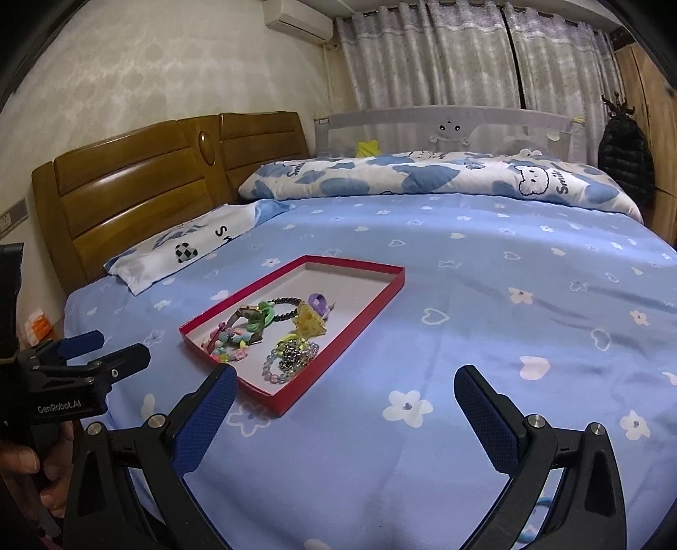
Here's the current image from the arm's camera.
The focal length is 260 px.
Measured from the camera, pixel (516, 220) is 61.0cm away.
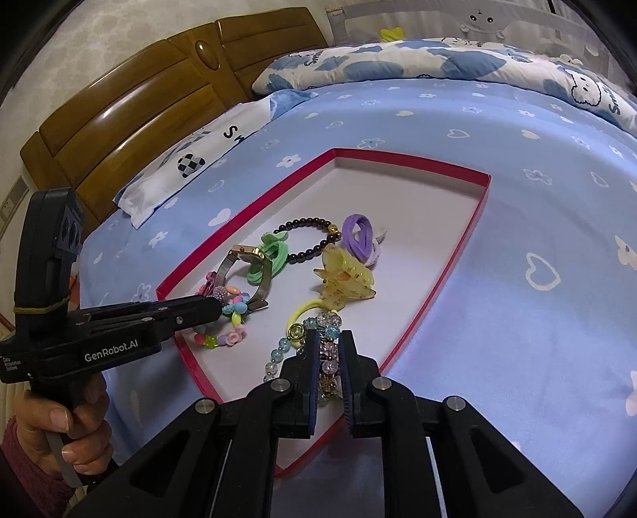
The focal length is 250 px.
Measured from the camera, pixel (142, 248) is 35.9cm away.
